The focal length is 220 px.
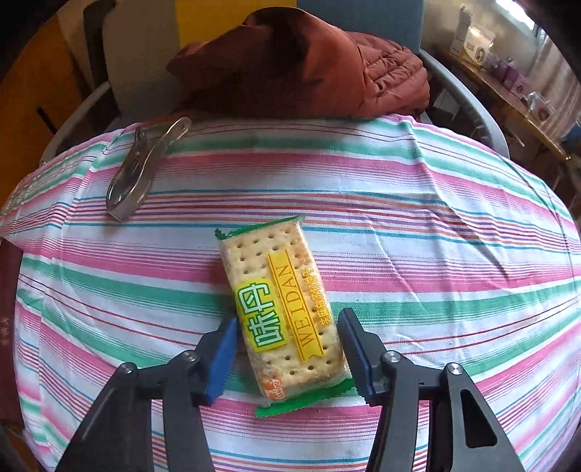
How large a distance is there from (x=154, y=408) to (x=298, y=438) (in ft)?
0.31

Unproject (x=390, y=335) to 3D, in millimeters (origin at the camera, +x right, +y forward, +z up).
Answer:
(61, 116, -51)

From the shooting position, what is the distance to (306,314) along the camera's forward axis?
103 mm

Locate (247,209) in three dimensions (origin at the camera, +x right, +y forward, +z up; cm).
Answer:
(-2.8, 15.1, 2.8)

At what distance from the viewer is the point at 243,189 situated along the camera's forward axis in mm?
158

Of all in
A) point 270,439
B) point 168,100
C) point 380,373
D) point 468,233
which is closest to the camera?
point 380,373

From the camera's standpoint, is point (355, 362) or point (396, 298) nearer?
point (355, 362)

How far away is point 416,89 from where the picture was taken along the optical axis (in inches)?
8.81

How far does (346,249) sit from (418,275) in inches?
2.07

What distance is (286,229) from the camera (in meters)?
0.13

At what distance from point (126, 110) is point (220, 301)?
3.318ft

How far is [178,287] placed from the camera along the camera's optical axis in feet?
0.43

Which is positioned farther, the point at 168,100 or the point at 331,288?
the point at 168,100

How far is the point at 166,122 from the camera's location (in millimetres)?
205

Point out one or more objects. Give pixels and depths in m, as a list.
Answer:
- cracker packet (280, 310): 0.104 m

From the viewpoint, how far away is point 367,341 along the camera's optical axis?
8.2 centimetres

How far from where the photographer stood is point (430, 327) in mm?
116

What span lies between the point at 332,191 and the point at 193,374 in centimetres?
14.0
